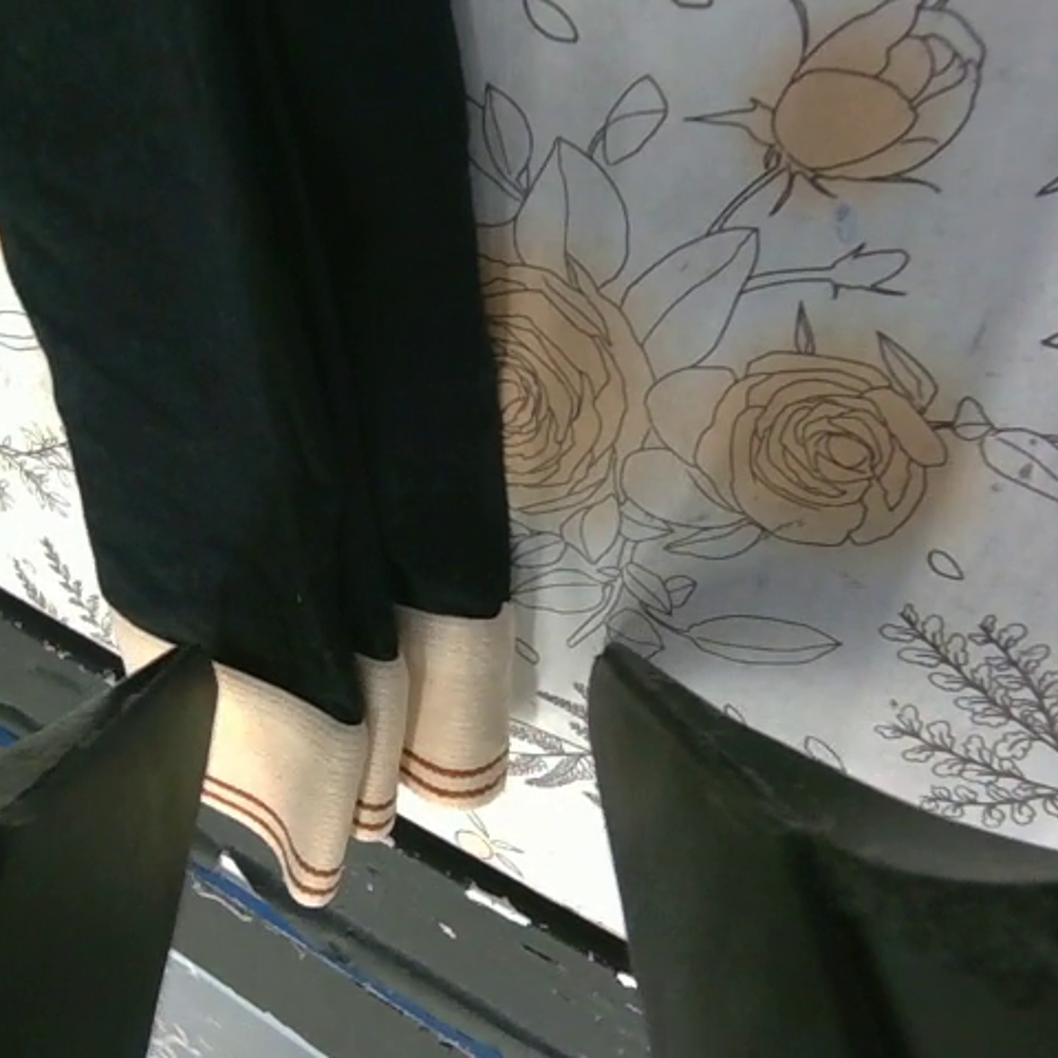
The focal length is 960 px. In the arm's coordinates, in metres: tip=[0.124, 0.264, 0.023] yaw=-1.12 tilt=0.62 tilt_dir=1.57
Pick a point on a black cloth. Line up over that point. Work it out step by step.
Black cloth: pixel (217, 142)
Going straight down, the gripper lands at: (398, 657)
Gap right in the image ≈ -0.023 m
Gap up in the image ≈ 0.074 m
Image right, in the arm's axes = (cos(yaw), sin(yaw)) = (cos(-1.12), sin(-1.12)) = (0.436, -0.900)
Image up, in the arm's axes = (-sin(yaw), cos(yaw)) = (0.900, 0.436)
Move = gap right × image right + gap up × image up = -0.023 × (0.436, -0.900) + 0.074 × (0.900, 0.436) = (0.057, 0.053) m
Goal = tip + move = (0.124, 0.264) + (0.057, 0.053) = (0.181, 0.317) m
Length of the move = √(0.057² + 0.053²) = 0.078 m
Lined up to begin with (within 0.02 m)? 0.078 ≥ 0.02, so no
